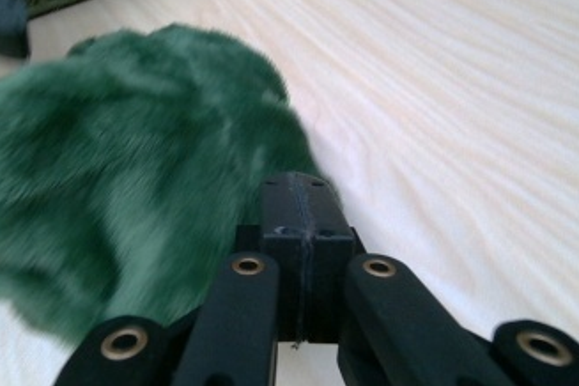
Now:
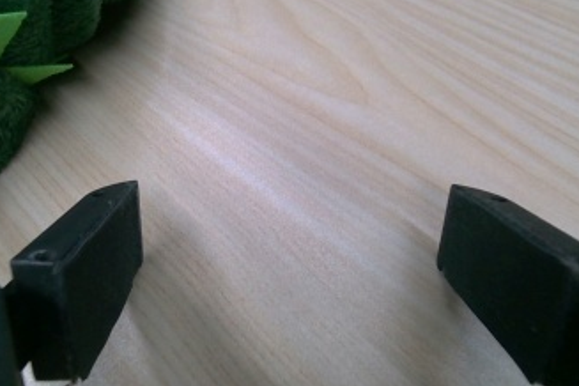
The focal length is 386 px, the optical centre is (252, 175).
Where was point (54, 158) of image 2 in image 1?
hidden
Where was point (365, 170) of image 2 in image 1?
hidden
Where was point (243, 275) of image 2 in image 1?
out of view
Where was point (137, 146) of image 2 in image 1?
hidden
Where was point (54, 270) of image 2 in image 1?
on the gripper
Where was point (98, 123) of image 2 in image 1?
hidden
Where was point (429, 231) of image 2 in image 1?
out of view
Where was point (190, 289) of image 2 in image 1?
out of view
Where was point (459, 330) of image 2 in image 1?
out of view
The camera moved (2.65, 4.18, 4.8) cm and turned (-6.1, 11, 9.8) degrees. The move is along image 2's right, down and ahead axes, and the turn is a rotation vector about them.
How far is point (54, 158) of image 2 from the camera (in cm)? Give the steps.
Same point in image 1: hidden, so can't triangulate
Depth ≈ 11.8 cm
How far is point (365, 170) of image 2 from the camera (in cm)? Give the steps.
Same point in image 1: hidden, so can't triangulate
Depth ≈ 11.7 cm
